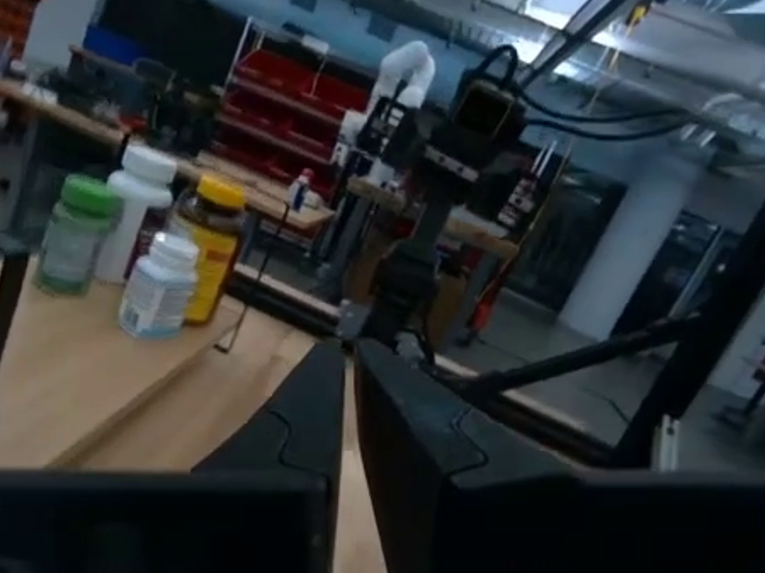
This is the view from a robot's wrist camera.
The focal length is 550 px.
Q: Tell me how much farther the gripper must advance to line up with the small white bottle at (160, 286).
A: 317 mm
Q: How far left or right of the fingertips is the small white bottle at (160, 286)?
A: left: 126 mm
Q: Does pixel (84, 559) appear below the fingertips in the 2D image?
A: yes
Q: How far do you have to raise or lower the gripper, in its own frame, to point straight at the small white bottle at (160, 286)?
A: down: 107 mm
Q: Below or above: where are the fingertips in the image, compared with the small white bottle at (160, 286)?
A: below
